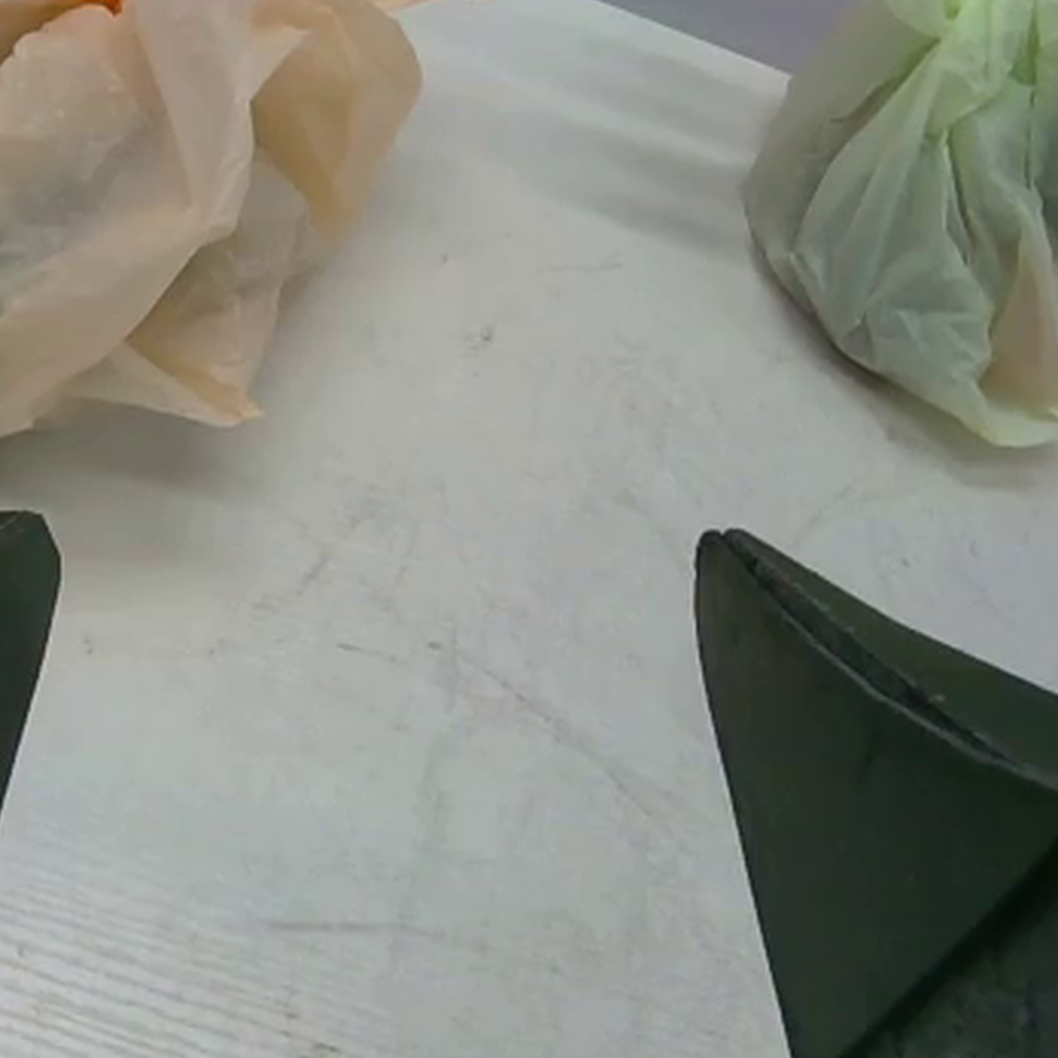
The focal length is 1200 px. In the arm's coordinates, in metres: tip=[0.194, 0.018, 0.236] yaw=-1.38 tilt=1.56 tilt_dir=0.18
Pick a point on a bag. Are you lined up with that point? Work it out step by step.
Bag: at (41, 156)
Spot straight below the gripper: (162, 982)
Gap right in the picture ≈ -0.070 m
Gap up in the picture ≈ 0.170 m
Picture right, in the arm's axes = (cos(yaw), sin(yaw)) = (cos(-1.38), sin(-1.38)) = (0.190, -0.982)
Picture up, in the arm's axes = (-sin(yaw), cos(yaw)) = (0.982, 0.190)
Move = gap right × picture right + gap up × picture up = -0.070 × (0.190, -0.982) + 0.170 × (0.982, 0.190) = (0.154, 0.101) m
New position = tip + move = (0.194, 0.018) + (0.154, 0.101) = (0.348, 0.119) m
Length of the move = √(0.154² + 0.101²) = 0.184 m
Lined up (within 0.02 m)? 0.184 ≥ 0.02, so no
